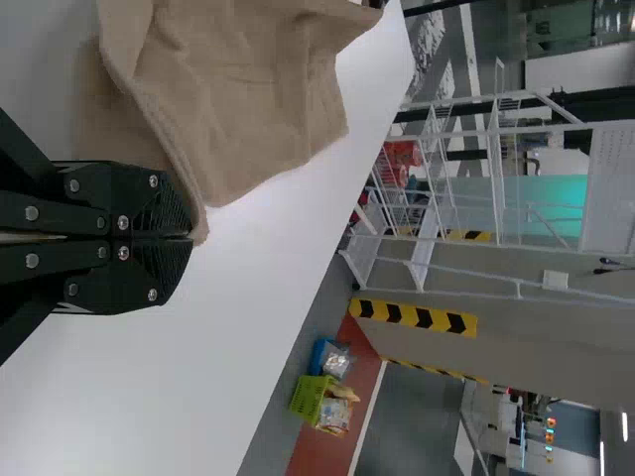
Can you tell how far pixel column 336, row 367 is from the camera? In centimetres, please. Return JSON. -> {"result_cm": 222}
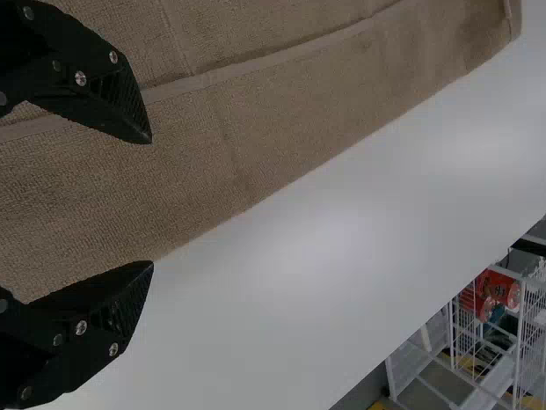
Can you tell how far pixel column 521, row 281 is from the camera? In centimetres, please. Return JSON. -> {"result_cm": 118}
